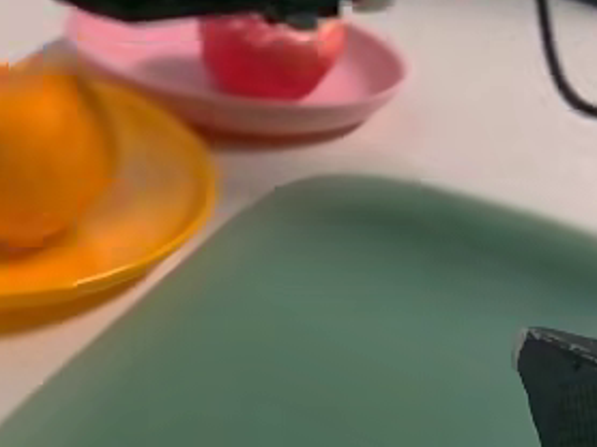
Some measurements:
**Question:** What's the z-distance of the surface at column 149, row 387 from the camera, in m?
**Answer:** around 0.253 metres

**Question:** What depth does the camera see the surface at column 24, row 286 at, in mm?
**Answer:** around 264 millimetres

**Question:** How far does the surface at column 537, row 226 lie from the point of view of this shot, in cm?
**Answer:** around 39.7 centimetres

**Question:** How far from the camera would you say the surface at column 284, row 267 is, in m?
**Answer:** around 0.328 metres

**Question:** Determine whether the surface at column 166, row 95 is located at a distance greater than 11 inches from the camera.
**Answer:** yes

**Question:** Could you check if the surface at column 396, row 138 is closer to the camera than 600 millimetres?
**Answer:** yes

